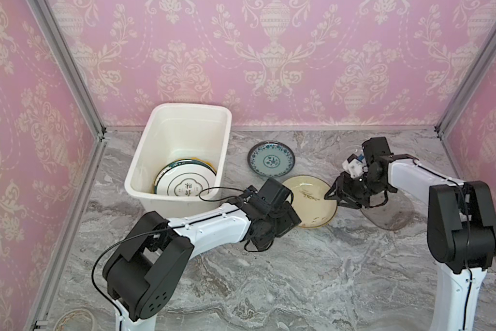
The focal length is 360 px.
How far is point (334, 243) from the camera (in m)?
0.97
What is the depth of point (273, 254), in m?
0.95
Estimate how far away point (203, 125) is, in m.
1.06
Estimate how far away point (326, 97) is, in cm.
117.4
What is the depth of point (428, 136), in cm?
122.5
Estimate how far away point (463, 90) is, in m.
1.13
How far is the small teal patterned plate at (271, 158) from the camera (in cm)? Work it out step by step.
Physical span ≈ 15.1 cm
Edge pixels: (247, 158), (295, 158)
Apparent span = 295 − 247 = 48 px
Distance = focal length × physical span ÷ apparent span = 360 × 15.1 ÷ 48 = 113.2 cm
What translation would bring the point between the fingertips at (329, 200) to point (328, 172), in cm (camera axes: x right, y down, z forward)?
1.5, -7.6, 10.0
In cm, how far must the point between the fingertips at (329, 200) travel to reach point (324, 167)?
14.1
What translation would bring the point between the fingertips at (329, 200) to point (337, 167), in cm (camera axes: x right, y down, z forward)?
4.7, -9.1, 10.4
